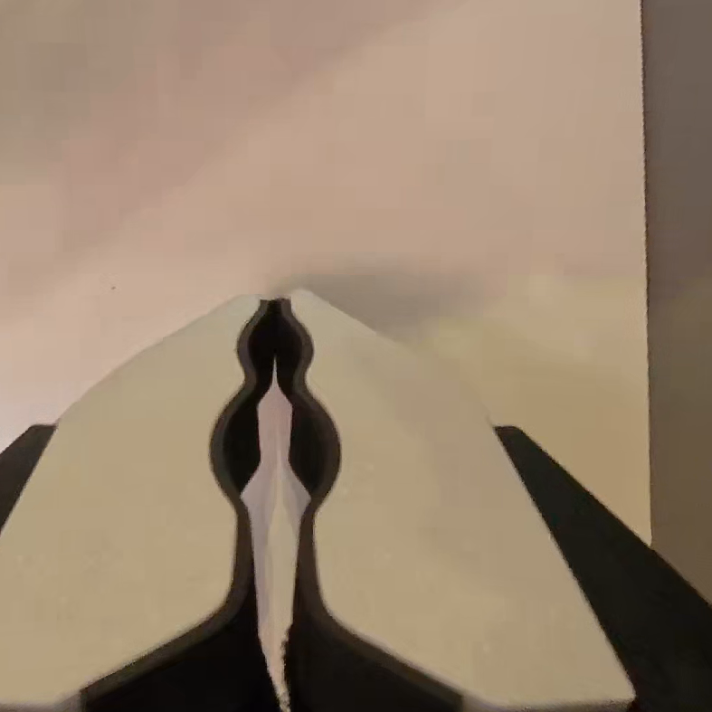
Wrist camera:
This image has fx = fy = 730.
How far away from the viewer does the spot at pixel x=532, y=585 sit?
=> 76 millimetres
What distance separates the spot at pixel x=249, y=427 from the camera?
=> 102 millimetres
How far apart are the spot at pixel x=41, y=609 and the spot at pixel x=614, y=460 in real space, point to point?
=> 111 millimetres
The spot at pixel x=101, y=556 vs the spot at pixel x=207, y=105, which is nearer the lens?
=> The spot at pixel x=101, y=556
